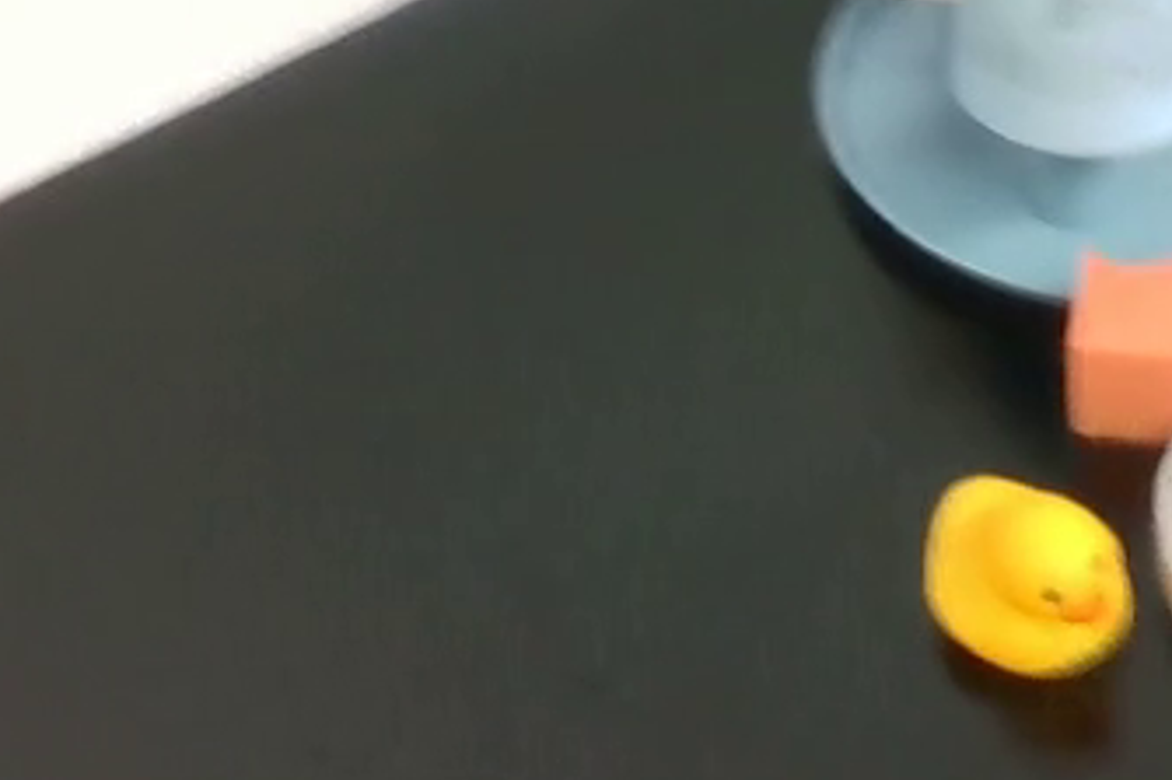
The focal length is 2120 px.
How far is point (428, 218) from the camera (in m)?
0.641
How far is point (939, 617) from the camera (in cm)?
52.4
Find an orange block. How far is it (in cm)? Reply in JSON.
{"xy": [1152, 323], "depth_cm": 55.1}
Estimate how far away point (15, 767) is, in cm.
52.4
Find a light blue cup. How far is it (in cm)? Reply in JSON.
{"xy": [1103, 8], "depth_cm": 52.3}
